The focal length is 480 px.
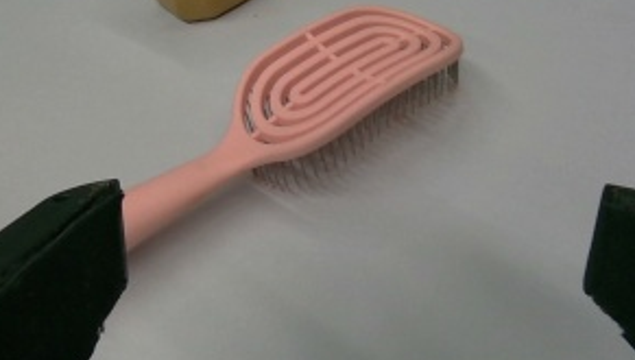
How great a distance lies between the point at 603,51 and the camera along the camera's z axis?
24.3cm

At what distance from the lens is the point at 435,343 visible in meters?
0.172

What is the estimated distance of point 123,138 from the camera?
0.839 feet

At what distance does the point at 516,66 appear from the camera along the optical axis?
24.6 cm

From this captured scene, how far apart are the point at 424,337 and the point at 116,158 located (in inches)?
6.93

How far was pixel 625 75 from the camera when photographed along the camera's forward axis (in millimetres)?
231

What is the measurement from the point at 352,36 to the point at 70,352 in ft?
0.642

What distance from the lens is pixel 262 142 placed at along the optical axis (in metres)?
0.211

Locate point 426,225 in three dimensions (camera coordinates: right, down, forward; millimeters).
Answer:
(45, 19, 200)

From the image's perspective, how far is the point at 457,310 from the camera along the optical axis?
17.8 cm

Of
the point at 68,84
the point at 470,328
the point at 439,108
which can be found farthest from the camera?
the point at 68,84

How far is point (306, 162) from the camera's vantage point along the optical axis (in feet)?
0.741

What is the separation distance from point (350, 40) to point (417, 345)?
0.141 metres

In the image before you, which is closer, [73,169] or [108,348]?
[108,348]

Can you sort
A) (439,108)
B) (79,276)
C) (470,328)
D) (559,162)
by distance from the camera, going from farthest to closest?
(439,108) → (559,162) → (470,328) → (79,276)

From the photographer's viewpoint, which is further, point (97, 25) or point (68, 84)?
point (97, 25)

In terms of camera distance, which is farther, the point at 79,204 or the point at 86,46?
the point at 86,46

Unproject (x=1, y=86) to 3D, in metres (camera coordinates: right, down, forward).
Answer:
(-0.207, -0.061, 0.301)

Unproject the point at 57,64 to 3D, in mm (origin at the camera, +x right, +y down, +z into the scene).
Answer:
(-172, -77, 306)

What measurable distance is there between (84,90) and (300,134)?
165mm

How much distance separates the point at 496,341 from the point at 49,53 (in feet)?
1.046

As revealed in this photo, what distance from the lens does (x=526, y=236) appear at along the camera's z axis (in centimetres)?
19.0

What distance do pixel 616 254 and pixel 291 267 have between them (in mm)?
132
